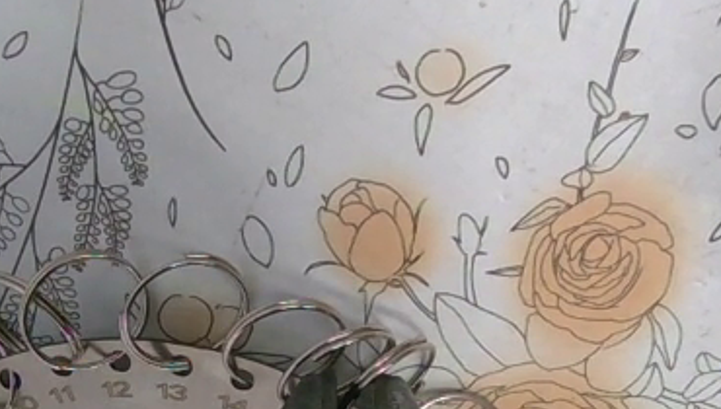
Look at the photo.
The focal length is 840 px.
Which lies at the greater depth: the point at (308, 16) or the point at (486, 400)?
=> point at (486, 400)
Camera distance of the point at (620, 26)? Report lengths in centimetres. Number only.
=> 13.1
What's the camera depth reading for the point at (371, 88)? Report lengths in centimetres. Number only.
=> 13.7
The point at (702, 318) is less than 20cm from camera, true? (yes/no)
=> yes
